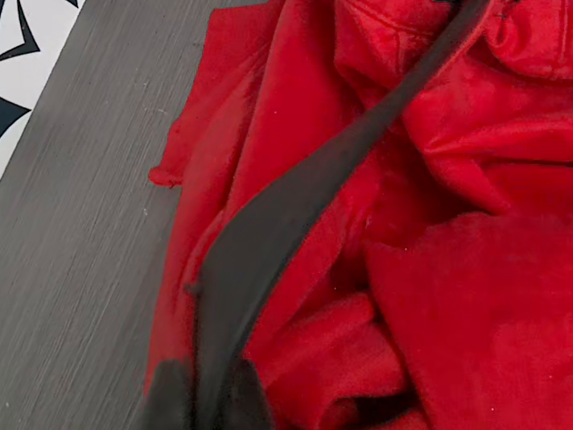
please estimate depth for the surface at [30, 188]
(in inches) Maybe 20.6 inches.
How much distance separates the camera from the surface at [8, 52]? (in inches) It's about 20.7 inches away.
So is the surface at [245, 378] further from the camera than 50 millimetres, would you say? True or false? True
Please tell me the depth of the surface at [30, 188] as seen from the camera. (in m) Its depth is about 0.523 metres.
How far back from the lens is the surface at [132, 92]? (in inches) 18.9 inches or so.
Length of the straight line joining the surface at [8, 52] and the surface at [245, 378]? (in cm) Just about 55.6 centimetres.
